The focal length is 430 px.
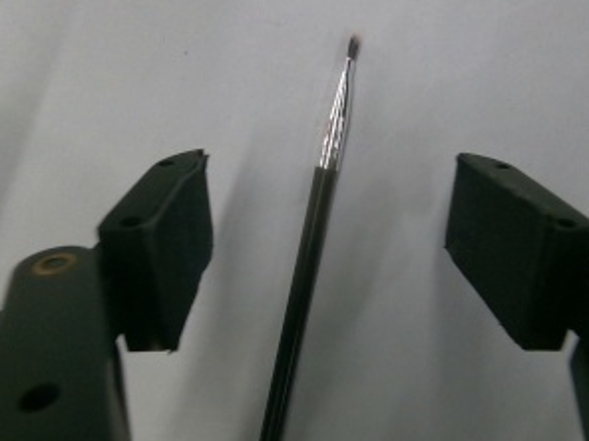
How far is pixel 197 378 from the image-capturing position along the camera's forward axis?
126 millimetres

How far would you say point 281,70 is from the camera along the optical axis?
122mm

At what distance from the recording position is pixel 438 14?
4.65 inches

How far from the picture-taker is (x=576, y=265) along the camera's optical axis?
0.07 m

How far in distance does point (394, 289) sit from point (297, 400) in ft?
0.14

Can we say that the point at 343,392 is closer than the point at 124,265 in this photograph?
No

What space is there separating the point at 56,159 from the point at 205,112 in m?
0.05

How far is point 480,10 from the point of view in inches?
4.60

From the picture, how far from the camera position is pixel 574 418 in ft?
0.39

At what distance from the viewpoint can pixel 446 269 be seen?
12.0 centimetres

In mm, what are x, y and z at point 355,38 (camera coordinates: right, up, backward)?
(17, 51, -120)

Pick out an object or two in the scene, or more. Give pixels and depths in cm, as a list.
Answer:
- white desk (582, 82): 11.5 cm

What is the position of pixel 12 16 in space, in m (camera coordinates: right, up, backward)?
(-0.082, 0.059, -0.127)

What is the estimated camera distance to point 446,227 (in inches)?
4.67

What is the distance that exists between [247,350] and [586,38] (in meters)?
0.13

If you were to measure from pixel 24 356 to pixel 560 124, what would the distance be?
0.13 metres

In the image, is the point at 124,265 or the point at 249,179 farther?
the point at 249,179
